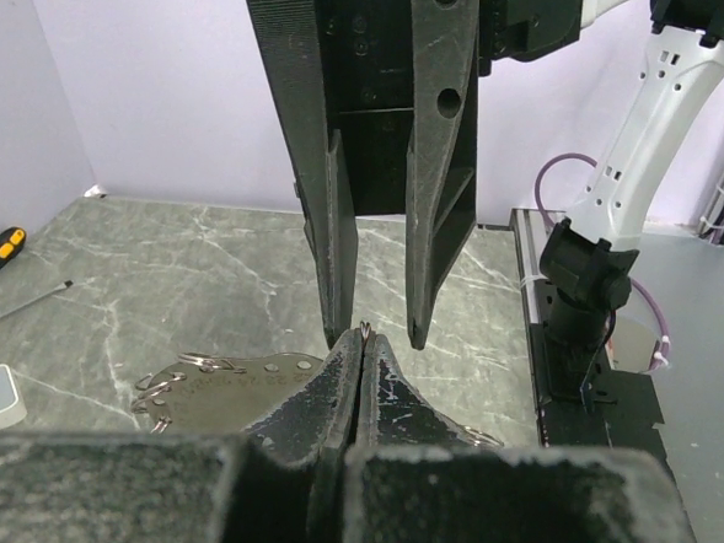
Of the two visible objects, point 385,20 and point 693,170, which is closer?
point 385,20

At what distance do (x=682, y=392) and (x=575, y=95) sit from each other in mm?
422

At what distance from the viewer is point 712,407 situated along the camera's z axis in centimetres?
52.8

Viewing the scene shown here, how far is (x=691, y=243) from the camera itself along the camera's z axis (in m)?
0.768

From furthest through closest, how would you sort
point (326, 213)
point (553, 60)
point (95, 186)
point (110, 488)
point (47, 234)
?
1. point (95, 186)
2. point (47, 234)
3. point (553, 60)
4. point (326, 213)
5. point (110, 488)

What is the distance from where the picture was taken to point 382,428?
0.261 ft

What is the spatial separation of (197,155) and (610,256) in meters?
0.660

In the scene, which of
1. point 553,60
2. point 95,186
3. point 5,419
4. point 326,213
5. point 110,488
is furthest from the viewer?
point 95,186

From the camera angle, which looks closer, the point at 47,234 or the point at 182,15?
the point at 182,15

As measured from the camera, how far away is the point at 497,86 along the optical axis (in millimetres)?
739

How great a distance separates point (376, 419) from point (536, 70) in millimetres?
741

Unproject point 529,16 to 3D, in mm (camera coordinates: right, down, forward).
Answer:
(85, -129, 265)

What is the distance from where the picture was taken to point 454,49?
0.167 metres

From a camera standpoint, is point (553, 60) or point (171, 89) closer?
point (553, 60)

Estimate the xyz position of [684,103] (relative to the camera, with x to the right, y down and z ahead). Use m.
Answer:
(0.272, -0.142, 0.432)

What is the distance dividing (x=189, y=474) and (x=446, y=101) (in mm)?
163

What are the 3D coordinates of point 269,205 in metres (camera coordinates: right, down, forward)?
(-0.156, -0.112, 0.918)

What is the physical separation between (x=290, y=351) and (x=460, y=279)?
24.9 centimetres

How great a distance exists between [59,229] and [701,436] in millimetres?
875

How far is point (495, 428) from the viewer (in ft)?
1.698

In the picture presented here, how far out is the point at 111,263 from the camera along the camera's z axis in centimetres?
74.4

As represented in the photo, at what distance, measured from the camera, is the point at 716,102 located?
0.699 meters

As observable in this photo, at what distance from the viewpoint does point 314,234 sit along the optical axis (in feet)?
0.588
